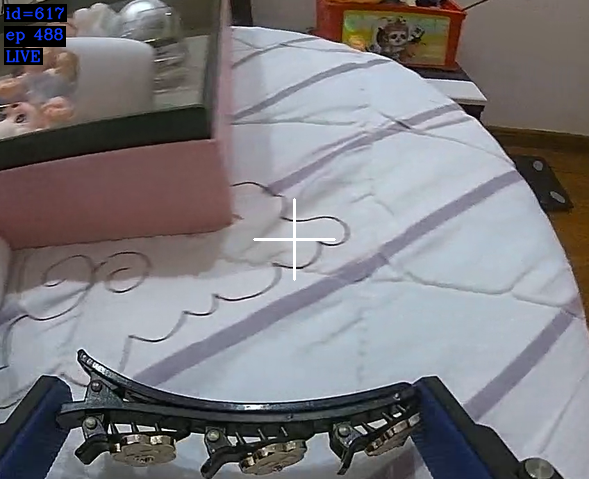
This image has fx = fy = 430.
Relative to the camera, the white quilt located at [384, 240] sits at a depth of 7 inches.
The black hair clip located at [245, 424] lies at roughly 4 inches from the camera.
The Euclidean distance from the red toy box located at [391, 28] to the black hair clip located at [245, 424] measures 37 inches.
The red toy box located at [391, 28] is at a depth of 34 inches.
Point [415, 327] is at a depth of 6 inches.
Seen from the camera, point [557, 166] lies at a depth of 53 inches.
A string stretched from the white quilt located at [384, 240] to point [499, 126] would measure 56 inches.
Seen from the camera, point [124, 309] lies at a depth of 6 inches.
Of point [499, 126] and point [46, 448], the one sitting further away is point [499, 126].
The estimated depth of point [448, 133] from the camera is 9 inches.
